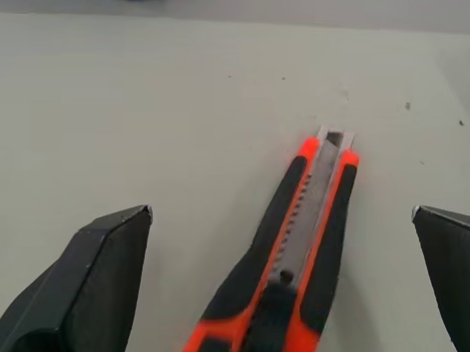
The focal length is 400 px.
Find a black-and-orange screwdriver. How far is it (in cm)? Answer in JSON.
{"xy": [248, 350], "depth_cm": 11.4}
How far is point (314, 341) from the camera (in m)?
0.122
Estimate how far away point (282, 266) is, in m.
0.135
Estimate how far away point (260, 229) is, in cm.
14.7
